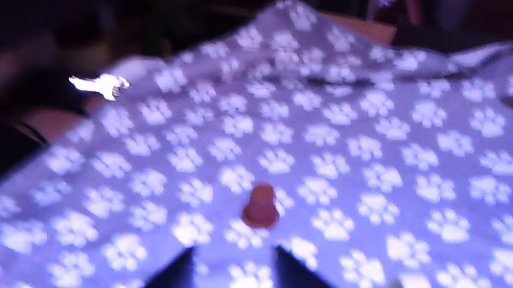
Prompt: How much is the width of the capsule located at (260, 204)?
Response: 1.0 in.

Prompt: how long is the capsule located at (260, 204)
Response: 1.4 in.

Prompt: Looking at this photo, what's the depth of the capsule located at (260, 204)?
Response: 13.4 in.

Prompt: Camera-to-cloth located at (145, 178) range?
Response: 16.1 in.

